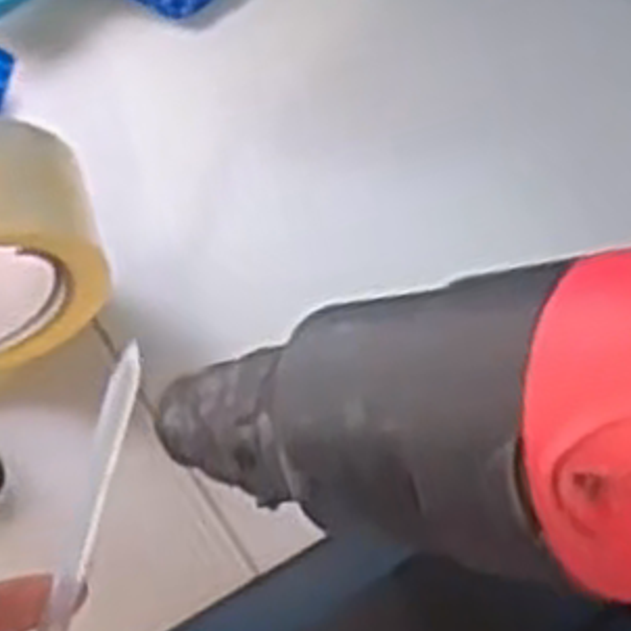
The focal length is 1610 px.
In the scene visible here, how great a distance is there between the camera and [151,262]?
2.119 ft

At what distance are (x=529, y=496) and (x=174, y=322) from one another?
0.35 m

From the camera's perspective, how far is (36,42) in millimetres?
687

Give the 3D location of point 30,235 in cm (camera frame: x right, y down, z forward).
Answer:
(-9.9, -2.8, 55.4)

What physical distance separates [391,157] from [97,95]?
12.9 centimetres

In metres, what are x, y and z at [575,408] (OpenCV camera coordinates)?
(0.046, 0.016, 0.291)

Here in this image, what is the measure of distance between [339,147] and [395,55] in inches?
2.20

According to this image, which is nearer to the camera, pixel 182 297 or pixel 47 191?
pixel 47 191

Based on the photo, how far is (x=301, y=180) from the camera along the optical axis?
26.77 inches

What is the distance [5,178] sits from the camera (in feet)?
1.81

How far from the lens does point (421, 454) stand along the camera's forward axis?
31.9 centimetres

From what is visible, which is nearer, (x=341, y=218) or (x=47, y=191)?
(x=47, y=191)

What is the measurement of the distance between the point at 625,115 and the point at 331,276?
0.15 meters

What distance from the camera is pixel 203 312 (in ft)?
2.08

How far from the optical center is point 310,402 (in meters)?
0.34

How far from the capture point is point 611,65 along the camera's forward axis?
713 millimetres

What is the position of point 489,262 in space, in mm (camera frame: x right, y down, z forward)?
(72, -22, 672)

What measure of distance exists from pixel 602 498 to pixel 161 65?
0.45 meters

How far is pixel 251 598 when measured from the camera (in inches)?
23.36

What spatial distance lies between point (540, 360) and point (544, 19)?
45.4cm
